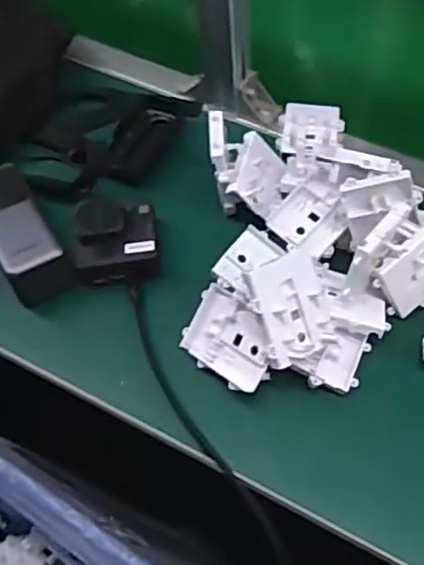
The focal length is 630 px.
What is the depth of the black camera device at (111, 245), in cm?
58.4
